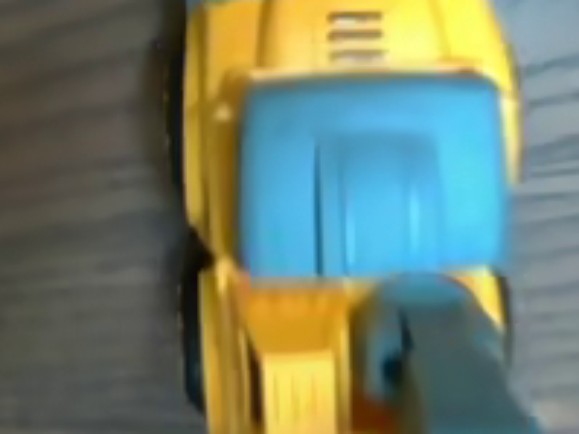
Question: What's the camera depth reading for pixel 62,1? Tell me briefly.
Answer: Looks like 7.6 in.

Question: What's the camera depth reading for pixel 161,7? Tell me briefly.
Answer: Looks like 7.6 in.

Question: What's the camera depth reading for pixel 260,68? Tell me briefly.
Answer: Looks like 5.7 in.

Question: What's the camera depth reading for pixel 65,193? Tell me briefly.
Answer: Looks like 7.9 in.

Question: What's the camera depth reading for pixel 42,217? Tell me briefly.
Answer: Looks like 7.9 in.

